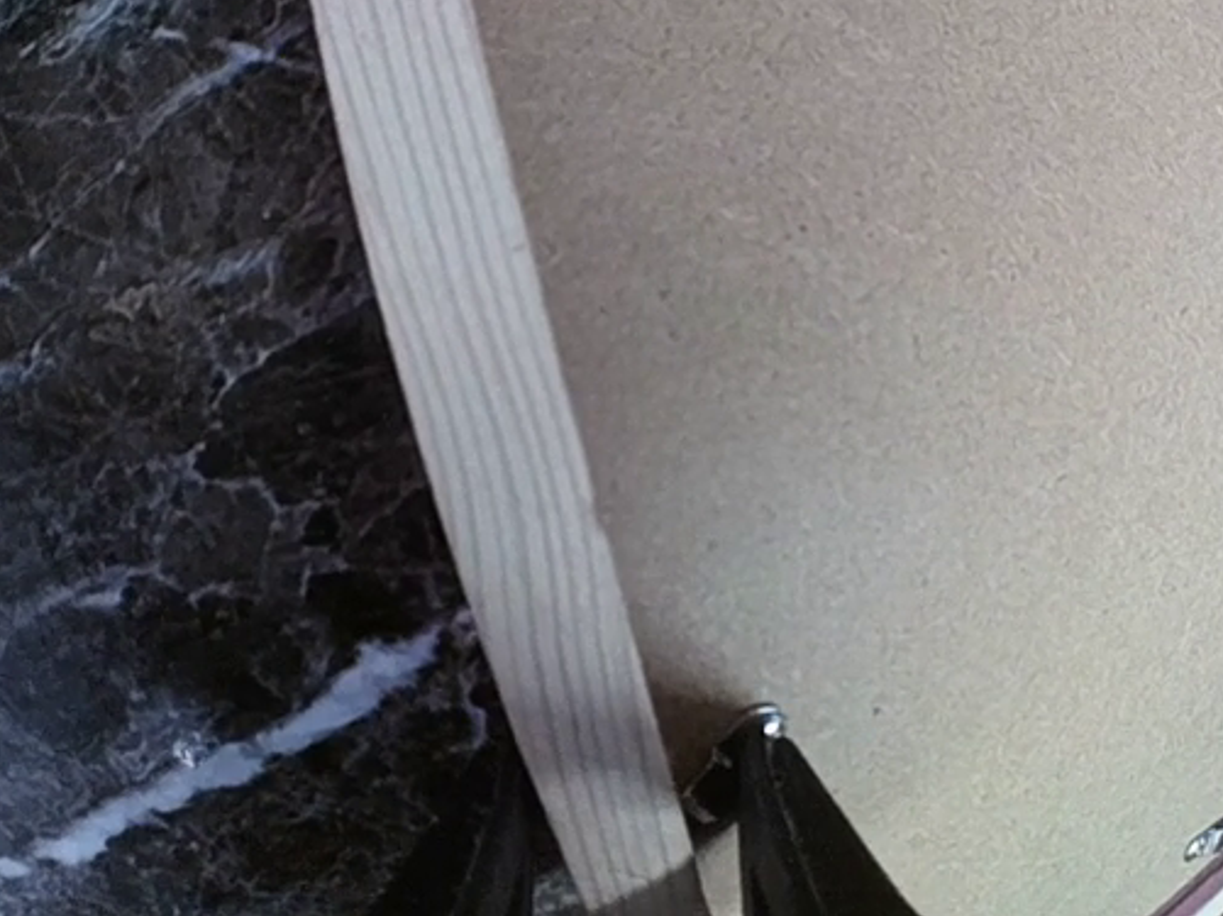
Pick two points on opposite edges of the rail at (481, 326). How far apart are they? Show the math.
Physical size ≈ 1.4 cm
Edge pixels: (392, 350), (546, 310)
Apparent size = sqrt((546 - 392)^2 + (350 - 310)^2) = 159 px
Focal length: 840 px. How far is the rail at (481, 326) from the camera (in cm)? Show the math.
Depth = focal length * physical size / apparent size = 840 * 1.4 / 159 = 7.4 cm
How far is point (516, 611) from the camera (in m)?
0.076
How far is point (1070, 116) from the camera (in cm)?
10.3
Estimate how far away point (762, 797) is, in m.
0.077
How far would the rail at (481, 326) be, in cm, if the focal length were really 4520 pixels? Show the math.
Depth = focal length * physical size / apparent size = 4520 * 1.4 / 159 = 39.8 cm
